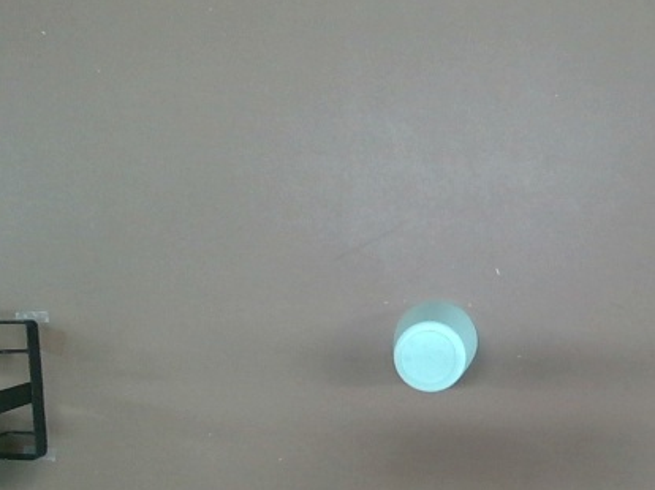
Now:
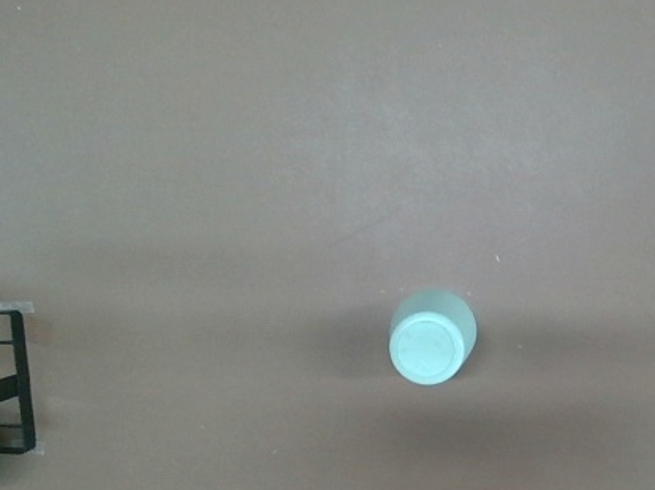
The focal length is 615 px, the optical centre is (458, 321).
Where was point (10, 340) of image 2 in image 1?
[25, 349]
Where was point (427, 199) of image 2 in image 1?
[430, 215]
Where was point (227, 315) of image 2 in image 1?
[235, 325]
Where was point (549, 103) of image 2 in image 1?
[547, 123]
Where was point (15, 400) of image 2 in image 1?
[28, 407]
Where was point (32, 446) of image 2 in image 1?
[43, 452]
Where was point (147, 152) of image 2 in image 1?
[162, 168]
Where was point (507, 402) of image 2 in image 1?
[506, 411]
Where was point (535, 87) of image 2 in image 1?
[534, 108]
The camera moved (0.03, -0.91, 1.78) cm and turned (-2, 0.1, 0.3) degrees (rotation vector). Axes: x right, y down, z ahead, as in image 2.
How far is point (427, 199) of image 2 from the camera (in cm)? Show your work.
Match in image 1: (430, 215)
Lens distortion: small
Without the rotation = (430, 215) rotated by (2, -0.1, -0.3) degrees = (428, 193)
Disparity in y = 193 - 199 = -6 px, too small to triangulate
Estimated depth ≈ 52.6 cm
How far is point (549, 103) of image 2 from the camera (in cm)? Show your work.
Match in image 1: (547, 123)
Lens distortion: small
Without the rotation = (547, 123) rotated by (2, -0.1, -0.3) degrees = (546, 99)
Disparity in y = 99 - 103 = -4 px, too small to triangulate
Estimated depth ≈ 51.2 cm
